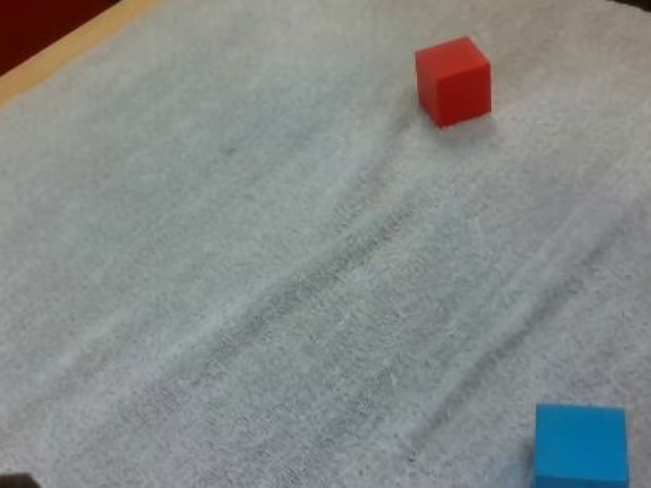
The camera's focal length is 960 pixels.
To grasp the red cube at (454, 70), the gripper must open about 5.2 cm.
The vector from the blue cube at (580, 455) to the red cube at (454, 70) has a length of 30.4 cm.
